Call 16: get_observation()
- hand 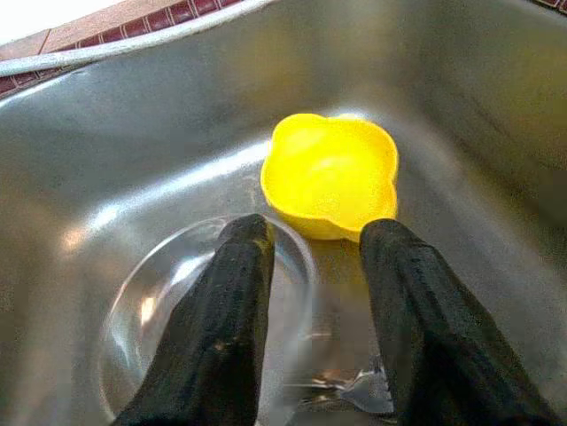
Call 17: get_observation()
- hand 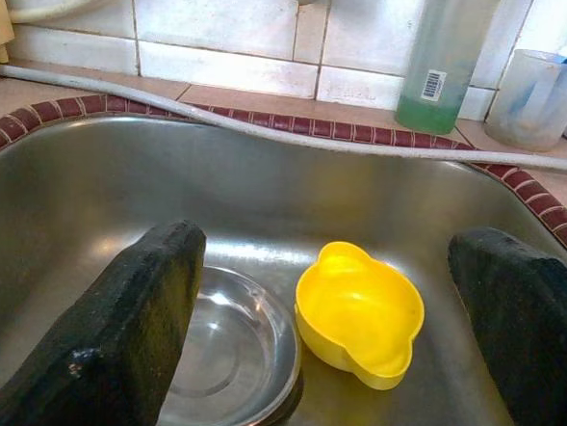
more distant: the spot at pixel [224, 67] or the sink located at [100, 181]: the spot at pixel [224, 67]
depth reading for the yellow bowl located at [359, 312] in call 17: 343 millimetres
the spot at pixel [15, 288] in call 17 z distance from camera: 287 millimetres
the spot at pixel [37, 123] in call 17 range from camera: 308 millimetres
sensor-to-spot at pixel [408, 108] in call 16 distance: 310 millimetres
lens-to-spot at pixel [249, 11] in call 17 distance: 381 millimetres
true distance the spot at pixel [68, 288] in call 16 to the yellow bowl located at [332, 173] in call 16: 243 millimetres
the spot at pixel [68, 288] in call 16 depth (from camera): 293 millimetres
